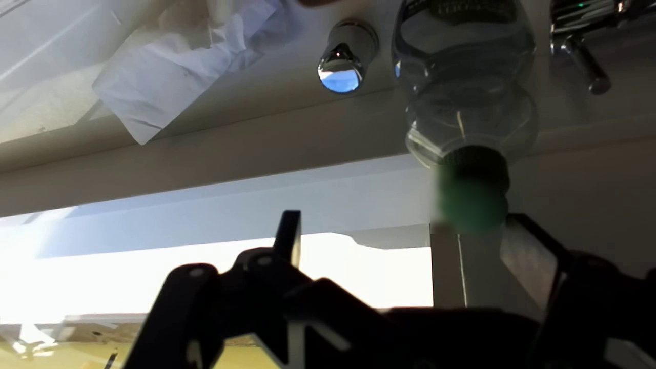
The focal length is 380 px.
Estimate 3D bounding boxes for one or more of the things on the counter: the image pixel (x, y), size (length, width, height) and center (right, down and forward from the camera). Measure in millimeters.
chrome knob: [353, 44], [43, 38, 57], [17, -115, 328] mm

